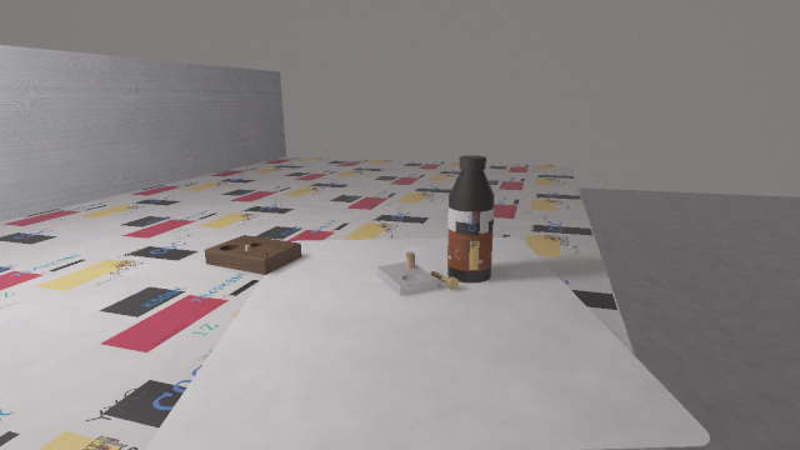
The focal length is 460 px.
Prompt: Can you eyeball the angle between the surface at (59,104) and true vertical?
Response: 0 deg

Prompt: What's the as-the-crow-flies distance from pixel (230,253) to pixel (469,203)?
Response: 310 mm

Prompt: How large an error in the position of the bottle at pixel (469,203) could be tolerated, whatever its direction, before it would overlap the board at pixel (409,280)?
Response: 29 mm

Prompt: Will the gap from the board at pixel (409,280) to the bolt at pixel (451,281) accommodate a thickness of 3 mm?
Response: Yes

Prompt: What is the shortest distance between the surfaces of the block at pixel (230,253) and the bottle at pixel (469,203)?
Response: 205 mm

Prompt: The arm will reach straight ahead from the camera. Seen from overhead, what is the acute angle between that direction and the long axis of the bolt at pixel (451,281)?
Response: 31 deg

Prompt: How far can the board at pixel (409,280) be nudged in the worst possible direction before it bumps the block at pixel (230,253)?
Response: 127 mm

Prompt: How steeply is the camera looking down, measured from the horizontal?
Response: 15 deg

